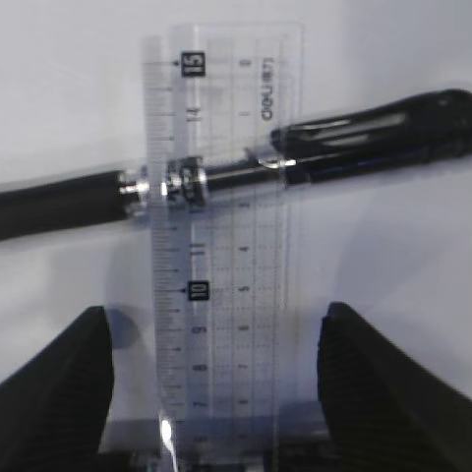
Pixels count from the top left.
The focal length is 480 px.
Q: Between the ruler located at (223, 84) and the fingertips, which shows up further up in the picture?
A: the ruler located at (223, 84)
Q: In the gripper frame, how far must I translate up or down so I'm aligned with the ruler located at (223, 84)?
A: up: 5.5 centimeters
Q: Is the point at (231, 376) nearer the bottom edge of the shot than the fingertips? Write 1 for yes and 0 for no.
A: 1
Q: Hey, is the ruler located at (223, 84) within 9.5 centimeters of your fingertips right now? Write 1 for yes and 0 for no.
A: 1
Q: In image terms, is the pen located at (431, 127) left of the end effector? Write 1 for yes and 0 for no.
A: 0
